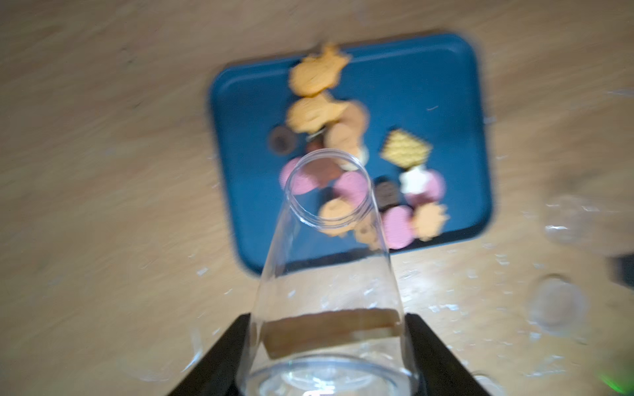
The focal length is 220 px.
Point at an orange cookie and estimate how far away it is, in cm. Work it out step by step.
Pixel: (430, 217)
Endpoints: (424, 204), (436, 236)
Apparent span = sqrt((436 - 424)^2 + (236 - 204)^2) = 34 px
Actual span ≈ 3.9 cm
Depth = focal length * actual span / apparent span = 220 * 3.9 / 34 = 25.2 cm
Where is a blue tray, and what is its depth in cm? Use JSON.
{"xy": [412, 79], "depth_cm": 25.7}
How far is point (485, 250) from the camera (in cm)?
28.0
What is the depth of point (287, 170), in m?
0.250
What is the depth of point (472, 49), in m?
0.254
